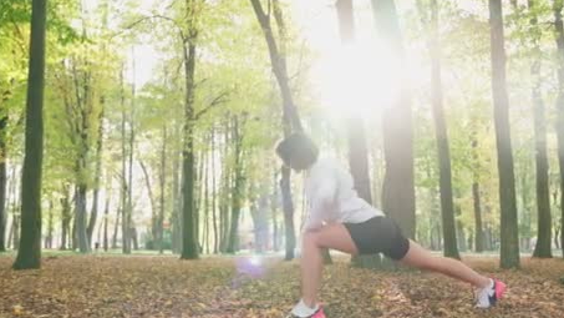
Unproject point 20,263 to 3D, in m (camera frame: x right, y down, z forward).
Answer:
(-4.93, 1.98, 10.39)

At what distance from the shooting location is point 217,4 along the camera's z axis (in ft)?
57.7

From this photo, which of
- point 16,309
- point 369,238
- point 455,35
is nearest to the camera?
point 369,238

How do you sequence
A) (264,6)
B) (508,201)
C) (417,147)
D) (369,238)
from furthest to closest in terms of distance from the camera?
(417,147)
(264,6)
(508,201)
(369,238)

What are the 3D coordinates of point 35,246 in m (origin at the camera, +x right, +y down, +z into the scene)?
(-4.70, 1.67, 10.50)

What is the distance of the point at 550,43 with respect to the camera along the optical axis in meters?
16.6

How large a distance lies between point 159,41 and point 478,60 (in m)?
10.9

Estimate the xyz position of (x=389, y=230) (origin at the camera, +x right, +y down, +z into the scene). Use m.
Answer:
(0.89, 0.59, 4.42)

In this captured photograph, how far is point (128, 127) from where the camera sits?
3693 cm

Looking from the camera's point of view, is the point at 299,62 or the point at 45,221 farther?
the point at 45,221

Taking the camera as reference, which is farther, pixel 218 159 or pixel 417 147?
pixel 218 159

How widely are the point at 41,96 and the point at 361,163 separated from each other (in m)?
6.53

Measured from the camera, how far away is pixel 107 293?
7169mm

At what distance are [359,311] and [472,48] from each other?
35.3ft

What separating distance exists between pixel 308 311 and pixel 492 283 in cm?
175

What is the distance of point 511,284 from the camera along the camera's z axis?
766 centimetres

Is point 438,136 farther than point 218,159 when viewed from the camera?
No

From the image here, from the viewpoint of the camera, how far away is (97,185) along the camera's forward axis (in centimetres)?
2576

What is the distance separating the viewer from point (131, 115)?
32.9 metres

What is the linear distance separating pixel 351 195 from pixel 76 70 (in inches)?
928

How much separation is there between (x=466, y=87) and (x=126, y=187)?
2130 cm

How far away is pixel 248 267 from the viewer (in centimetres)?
1370

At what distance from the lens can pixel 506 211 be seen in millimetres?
11055
